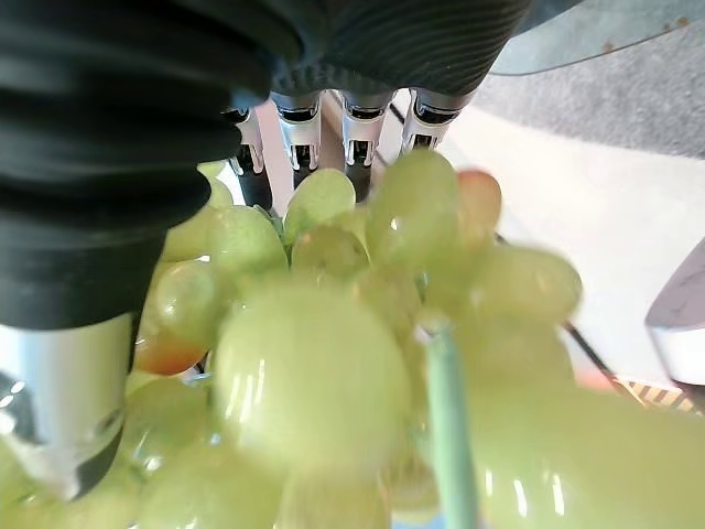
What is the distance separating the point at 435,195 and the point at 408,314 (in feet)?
0.10

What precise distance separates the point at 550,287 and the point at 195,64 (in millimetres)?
74

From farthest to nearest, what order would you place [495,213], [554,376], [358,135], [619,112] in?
[619,112] > [358,135] > [495,213] > [554,376]

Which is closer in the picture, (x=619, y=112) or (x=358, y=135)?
(x=358, y=135)

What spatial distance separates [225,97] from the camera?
4.9 centimetres

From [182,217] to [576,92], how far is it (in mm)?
1106

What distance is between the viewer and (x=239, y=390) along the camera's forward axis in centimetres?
6.2

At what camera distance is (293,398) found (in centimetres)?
6.1

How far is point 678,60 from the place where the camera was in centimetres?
64.8

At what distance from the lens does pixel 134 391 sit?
6.2 cm

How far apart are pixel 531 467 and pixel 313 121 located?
146 mm

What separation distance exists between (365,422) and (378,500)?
0.01 m

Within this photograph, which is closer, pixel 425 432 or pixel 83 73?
pixel 83 73

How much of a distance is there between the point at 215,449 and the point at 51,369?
0.03 m

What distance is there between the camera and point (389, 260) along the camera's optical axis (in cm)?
8.1

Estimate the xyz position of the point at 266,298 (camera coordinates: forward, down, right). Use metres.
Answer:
(0.071, 0.003, -0.014)

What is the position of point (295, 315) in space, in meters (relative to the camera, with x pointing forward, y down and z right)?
(0.069, 0.007, -0.008)

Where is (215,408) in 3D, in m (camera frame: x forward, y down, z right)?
(0.062, 0.022, -0.021)

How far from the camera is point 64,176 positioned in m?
0.04

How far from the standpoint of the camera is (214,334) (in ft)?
0.21

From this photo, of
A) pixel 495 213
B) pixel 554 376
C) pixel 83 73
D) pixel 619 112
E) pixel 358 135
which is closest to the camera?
pixel 83 73

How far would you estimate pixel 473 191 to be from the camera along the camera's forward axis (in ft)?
0.28

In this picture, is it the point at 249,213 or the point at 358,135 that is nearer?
the point at 249,213
